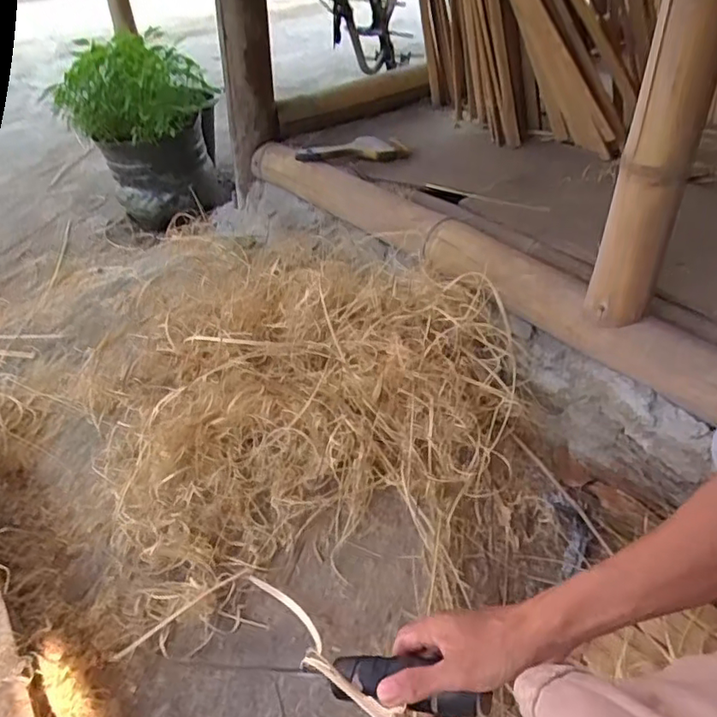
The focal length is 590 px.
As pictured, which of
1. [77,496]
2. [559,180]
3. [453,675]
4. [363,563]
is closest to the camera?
[453,675]

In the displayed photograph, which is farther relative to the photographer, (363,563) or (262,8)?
(262,8)

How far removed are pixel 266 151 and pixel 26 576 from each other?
80.5 cm

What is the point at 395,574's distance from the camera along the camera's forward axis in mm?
657

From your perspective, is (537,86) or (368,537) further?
(537,86)

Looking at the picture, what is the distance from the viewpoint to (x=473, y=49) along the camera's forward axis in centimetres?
111.8

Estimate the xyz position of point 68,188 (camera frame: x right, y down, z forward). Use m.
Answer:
(-0.783, -0.459, 1.586)

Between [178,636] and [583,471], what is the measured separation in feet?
1.70

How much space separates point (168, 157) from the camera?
1.26 meters

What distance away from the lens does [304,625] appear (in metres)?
0.61

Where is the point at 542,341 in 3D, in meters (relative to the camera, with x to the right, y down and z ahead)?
(0.249, -0.023, 0.793)

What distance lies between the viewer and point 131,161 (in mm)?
1210

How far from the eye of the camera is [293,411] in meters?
0.78

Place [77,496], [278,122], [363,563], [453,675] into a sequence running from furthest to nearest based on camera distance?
[278,122] > [77,496] > [363,563] > [453,675]

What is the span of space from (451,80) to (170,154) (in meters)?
0.62

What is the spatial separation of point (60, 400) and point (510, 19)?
942 millimetres

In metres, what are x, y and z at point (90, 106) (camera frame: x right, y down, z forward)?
(-0.523, -0.491, 1.144)

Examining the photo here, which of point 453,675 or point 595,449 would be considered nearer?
point 453,675

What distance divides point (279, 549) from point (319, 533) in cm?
5.2

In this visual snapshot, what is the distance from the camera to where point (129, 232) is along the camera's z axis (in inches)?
52.57

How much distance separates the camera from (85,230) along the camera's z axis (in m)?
1.32

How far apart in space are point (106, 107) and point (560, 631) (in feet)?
3.82

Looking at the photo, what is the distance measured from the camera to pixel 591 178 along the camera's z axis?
98.5cm
